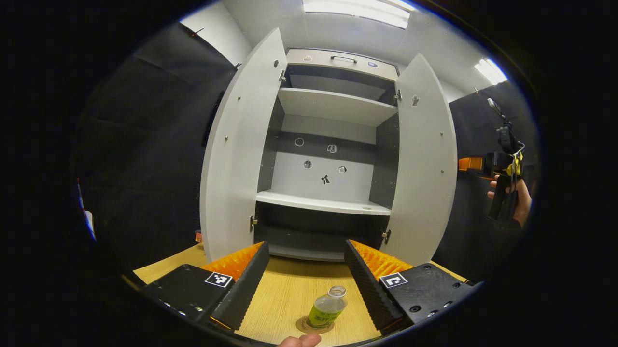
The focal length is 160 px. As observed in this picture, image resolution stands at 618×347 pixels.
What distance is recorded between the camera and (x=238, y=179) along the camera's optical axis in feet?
1.011

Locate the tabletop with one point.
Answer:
(289,294)

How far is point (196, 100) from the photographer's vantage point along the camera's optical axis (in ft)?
2.087

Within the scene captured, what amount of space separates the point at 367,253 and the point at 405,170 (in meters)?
0.396

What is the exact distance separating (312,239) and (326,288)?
0.782 ft

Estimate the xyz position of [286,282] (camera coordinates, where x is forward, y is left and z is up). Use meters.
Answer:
(0.400, 0.073, -0.411)

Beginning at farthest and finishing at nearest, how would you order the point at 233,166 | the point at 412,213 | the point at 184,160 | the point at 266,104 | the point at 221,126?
the point at 184,160 → the point at 266,104 → the point at 412,213 → the point at 233,166 → the point at 221,126

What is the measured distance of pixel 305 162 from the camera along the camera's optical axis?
27.73 inches

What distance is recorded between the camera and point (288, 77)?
56.5 centimetres

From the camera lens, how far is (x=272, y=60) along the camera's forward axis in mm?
323

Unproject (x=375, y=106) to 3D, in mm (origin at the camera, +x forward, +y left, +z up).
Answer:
(501, -262, 301)

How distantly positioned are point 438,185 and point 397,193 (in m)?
0.184

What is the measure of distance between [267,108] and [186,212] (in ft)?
2.826

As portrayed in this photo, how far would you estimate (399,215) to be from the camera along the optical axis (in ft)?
1.286

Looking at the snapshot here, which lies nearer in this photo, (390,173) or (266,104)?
(266,104)

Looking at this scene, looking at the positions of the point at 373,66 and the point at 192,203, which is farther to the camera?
the point at 192,203

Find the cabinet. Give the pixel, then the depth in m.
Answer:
(328, 159), 0.703 m

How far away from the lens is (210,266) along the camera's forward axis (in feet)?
0.260

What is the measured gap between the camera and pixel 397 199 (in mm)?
428
